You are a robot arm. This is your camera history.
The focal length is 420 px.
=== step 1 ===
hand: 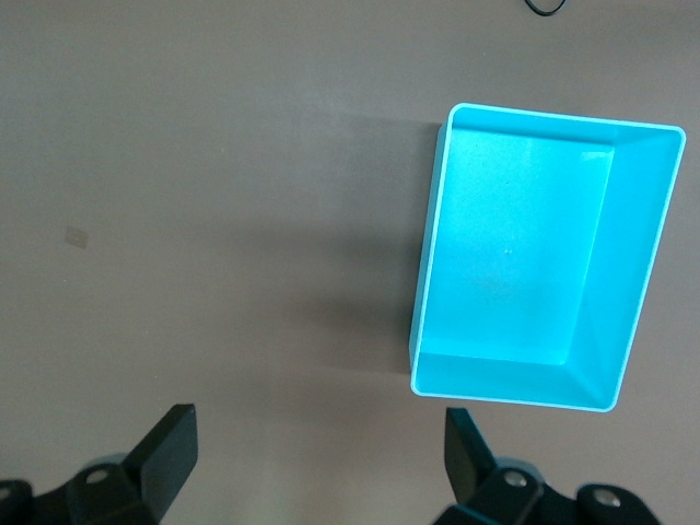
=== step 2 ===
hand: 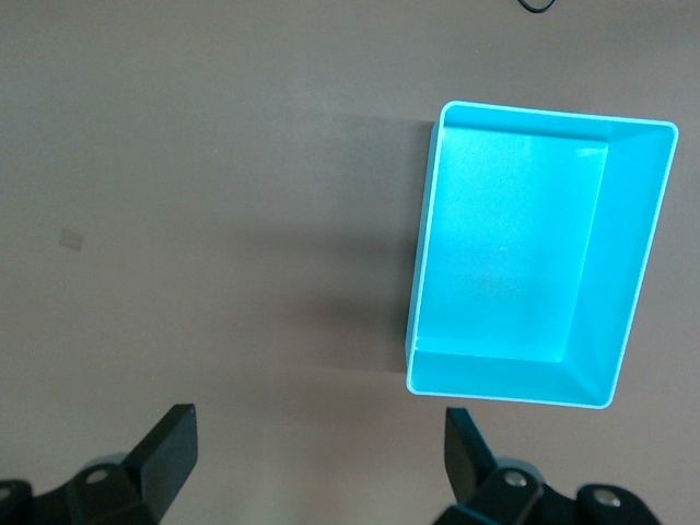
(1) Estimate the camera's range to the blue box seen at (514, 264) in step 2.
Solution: approx. 0.552m
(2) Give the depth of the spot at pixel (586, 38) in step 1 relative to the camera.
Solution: approx. 0.497m
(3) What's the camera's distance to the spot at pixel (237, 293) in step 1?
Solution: approx. 0.564m
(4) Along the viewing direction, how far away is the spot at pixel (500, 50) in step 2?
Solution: approx. 0.501m
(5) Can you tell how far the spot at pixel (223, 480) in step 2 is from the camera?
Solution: approx. 0.623m
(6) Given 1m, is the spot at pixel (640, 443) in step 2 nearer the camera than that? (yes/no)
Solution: yes
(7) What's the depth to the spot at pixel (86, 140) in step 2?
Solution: approx. 0.524m
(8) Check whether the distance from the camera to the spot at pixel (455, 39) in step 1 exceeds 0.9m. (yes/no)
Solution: no
